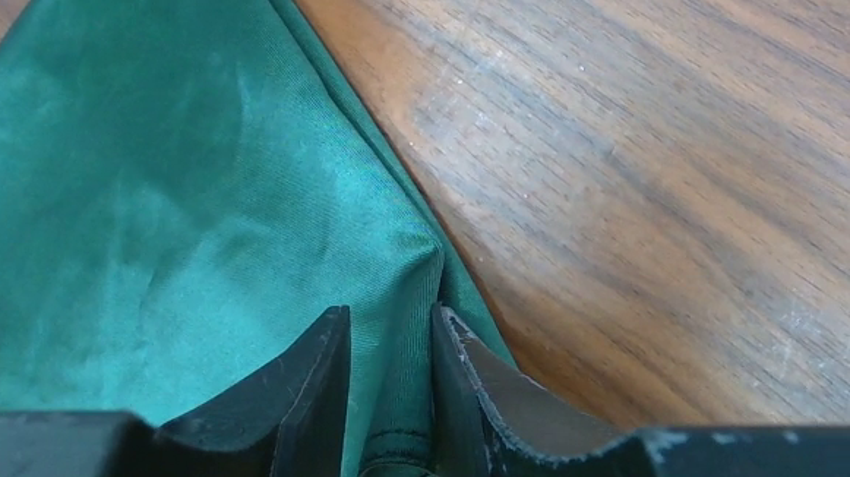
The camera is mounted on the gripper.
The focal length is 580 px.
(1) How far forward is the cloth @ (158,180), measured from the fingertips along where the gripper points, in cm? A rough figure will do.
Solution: 7
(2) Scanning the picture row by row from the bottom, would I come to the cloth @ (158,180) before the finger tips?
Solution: No.
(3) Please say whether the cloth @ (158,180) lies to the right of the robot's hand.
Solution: No.
